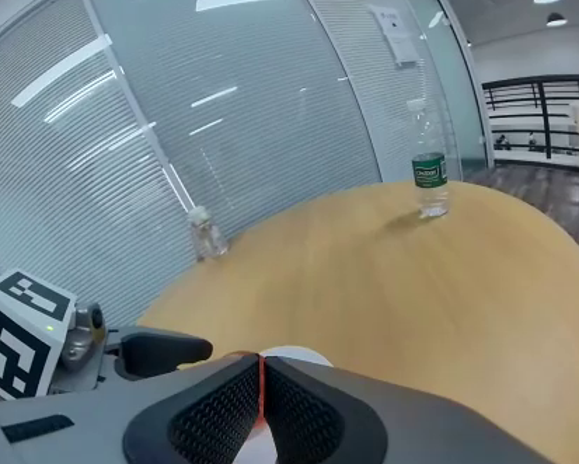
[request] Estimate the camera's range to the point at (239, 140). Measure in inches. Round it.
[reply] 36
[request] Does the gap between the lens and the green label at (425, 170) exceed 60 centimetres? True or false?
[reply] false
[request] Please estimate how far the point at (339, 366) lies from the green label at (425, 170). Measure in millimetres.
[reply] 365
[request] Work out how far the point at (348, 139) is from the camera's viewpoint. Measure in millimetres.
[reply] 1139
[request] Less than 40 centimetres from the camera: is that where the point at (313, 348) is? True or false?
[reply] true
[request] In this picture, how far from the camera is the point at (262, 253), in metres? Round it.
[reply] 0.58
